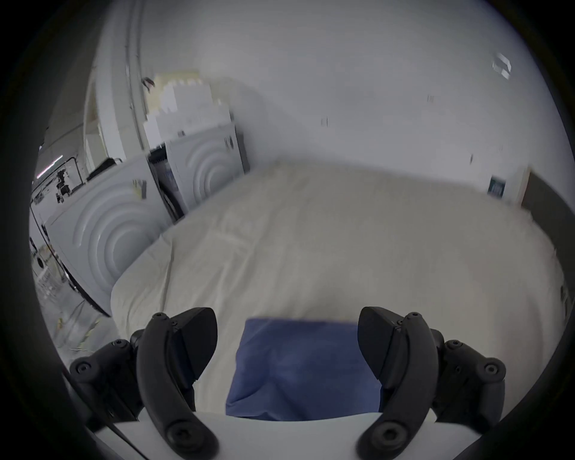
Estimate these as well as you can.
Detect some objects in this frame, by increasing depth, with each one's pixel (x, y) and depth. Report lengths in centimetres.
- white foam block: [160, 128], 58.5 cm
- white washing machine: [201, 164], 84.3 cm

